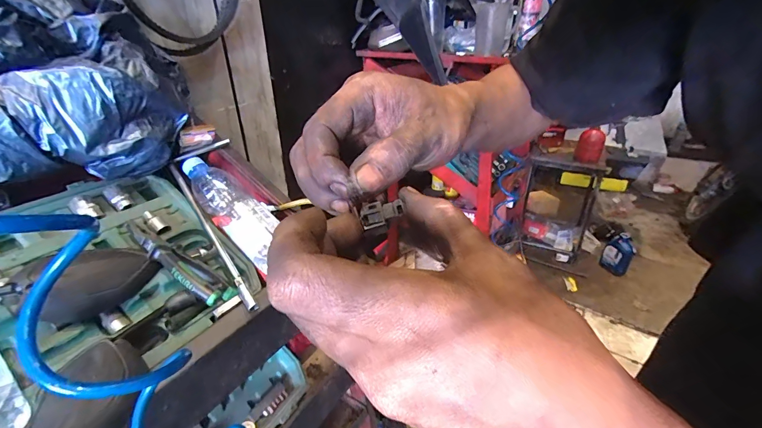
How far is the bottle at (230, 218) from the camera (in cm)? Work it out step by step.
Opposite edges: (182, 162), (267, 252)
Actual span ≈ 18.7 cm
Apparent span = sqrt((267 - 182)^2 + (252 - 162)^2) = 124 px
Focal length ≈ 350 px
Distance = focal length * actual span / apparent span = 350 * 18.7 / 124 = 52.8 cm
